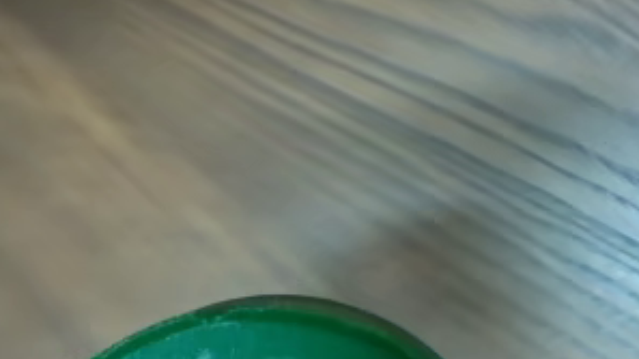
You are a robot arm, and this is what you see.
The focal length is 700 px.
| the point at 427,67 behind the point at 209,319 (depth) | 16 cm |
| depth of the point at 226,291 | 24 cm |
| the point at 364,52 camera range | 24 cm |
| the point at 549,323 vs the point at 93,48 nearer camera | The point at 549,323 |
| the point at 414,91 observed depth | 23 cm |
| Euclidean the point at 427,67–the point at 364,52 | 2 cm |
